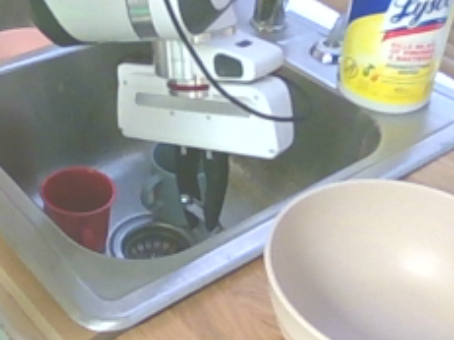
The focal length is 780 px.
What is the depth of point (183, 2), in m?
0.640
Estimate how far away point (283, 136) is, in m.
0.746
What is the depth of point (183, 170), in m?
0.831
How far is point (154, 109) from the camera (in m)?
0.822
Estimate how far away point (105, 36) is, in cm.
69.0
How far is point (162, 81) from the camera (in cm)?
80.4
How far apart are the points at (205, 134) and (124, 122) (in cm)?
10.5
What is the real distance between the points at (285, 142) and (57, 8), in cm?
25.5
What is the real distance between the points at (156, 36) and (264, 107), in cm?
13.1
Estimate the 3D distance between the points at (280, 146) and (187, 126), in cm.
10.4
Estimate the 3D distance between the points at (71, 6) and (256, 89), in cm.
19.0
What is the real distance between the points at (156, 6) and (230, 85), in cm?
13.4
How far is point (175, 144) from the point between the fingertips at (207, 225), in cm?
9.8
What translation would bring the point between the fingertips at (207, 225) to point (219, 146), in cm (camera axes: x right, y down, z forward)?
0.4, -8.6, -6.5
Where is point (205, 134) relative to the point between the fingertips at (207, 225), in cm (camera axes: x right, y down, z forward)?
-0.9, -9.8, -6.0
